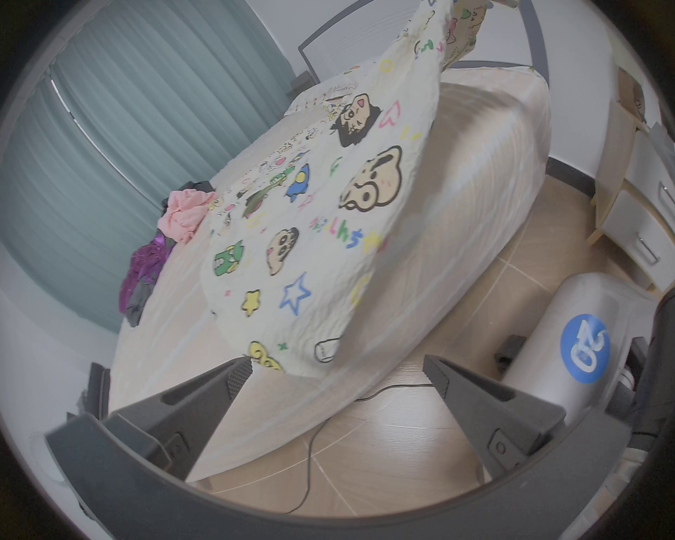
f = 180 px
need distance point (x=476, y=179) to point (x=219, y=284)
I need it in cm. It comes to 28.1cm.
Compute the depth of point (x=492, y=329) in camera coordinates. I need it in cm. It's about 36.5cm away.
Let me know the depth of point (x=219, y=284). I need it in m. It's roughly 0.167m from the lens.
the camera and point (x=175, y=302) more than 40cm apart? No
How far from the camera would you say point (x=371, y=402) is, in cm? Looks like 41.1cm.
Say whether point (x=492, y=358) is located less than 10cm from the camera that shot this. No
